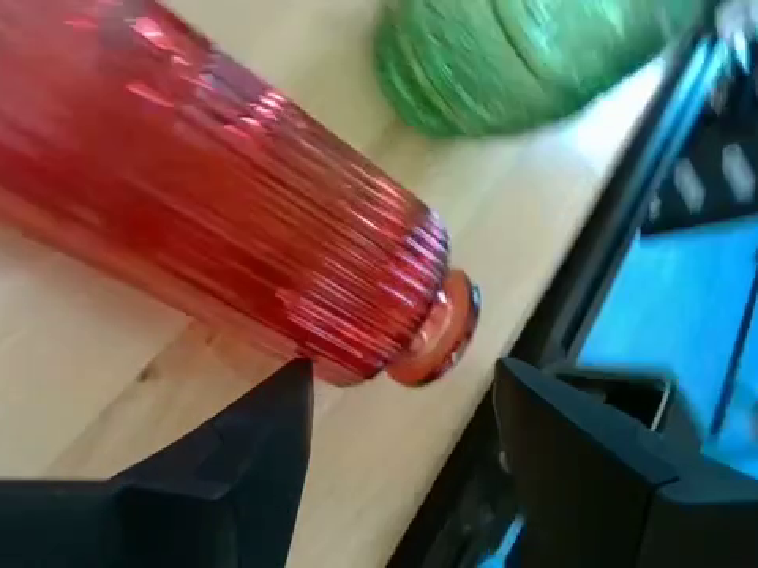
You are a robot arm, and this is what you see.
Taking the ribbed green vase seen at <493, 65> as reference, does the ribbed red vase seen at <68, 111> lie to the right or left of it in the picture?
Left.
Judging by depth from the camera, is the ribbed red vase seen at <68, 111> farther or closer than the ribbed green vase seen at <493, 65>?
Closer.
